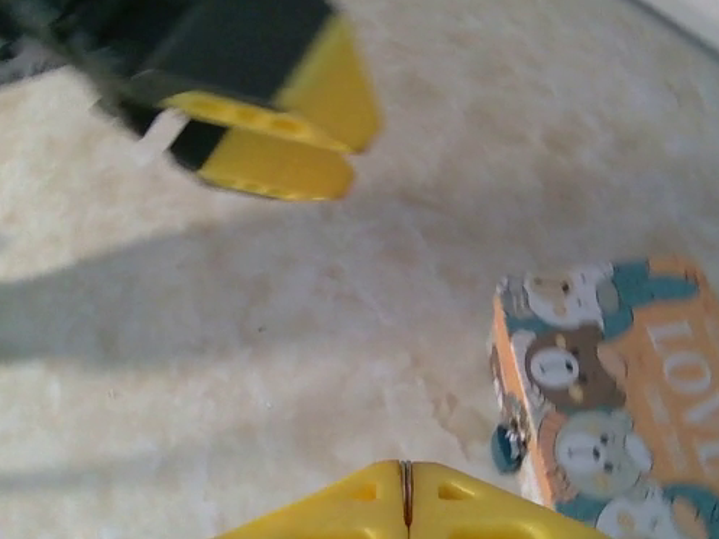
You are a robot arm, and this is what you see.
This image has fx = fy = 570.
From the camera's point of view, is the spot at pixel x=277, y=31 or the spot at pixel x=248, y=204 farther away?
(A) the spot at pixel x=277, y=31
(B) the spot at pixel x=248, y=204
B
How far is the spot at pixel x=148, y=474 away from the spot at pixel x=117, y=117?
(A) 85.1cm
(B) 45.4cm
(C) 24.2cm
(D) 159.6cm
C
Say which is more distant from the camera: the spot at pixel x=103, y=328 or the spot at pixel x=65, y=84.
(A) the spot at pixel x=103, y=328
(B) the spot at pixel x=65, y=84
B
